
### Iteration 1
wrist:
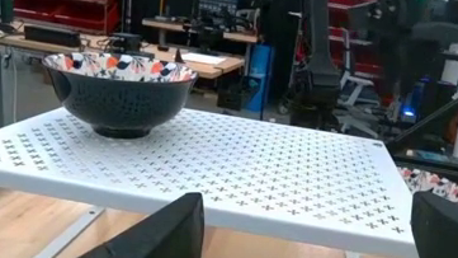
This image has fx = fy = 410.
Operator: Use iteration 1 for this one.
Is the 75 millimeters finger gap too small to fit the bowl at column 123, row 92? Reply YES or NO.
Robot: YES.

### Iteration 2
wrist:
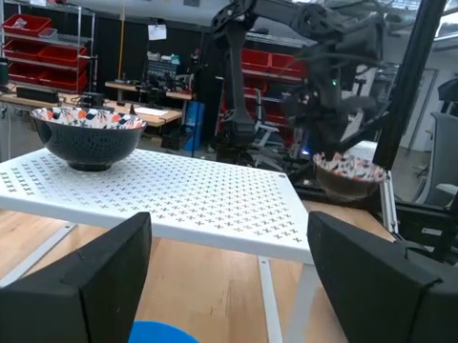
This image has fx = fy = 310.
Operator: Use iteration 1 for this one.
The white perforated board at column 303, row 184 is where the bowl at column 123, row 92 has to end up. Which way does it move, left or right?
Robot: right
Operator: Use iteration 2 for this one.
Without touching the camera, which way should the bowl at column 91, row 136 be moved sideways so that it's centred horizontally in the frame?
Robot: right
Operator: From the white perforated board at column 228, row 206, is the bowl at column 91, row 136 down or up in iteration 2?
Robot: up
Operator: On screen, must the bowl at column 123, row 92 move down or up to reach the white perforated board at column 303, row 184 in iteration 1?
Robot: down
